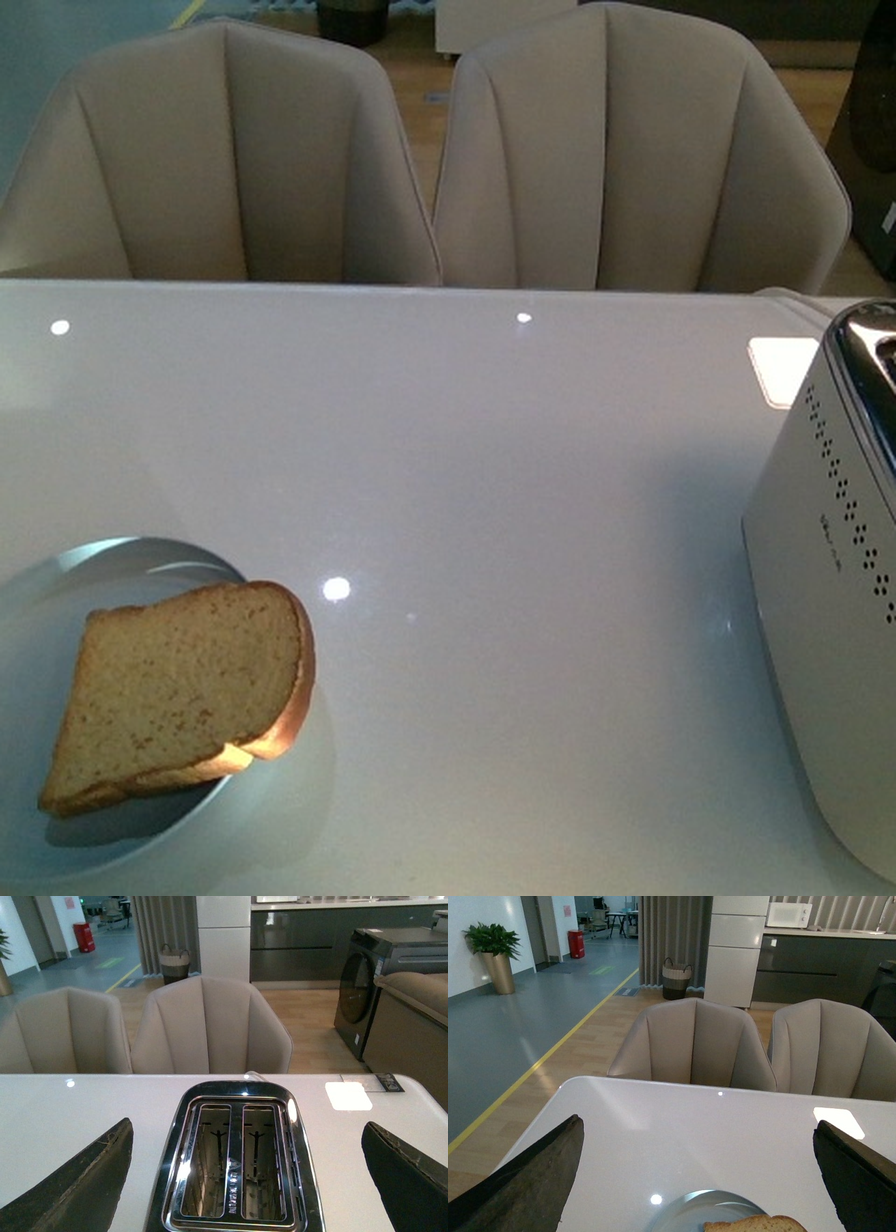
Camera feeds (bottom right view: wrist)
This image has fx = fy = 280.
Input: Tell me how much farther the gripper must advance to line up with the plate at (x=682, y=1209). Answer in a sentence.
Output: Moving straight along its axis, the tool tip reaches the level of the plate at (x=682, y=1209) after 0.187 m.
